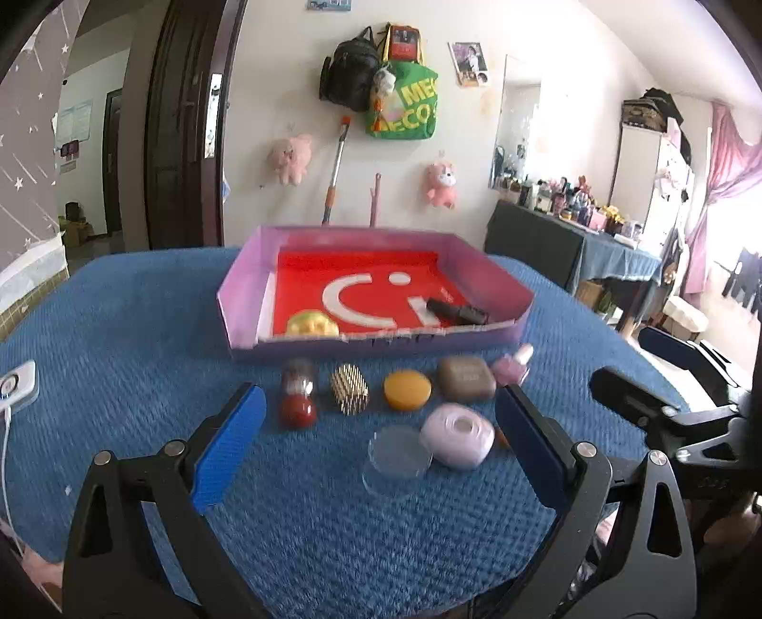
<question>To move the purple box at 247,291 farther from the frame's centre, would a left or right pan of the camera help?
(A) left (B) right</question>
<answer>B</answer>
<question>Which side of the image has the purple box at 247,291 in it, left or right?
(A) right (B) left</question>
<answer>B</answer>
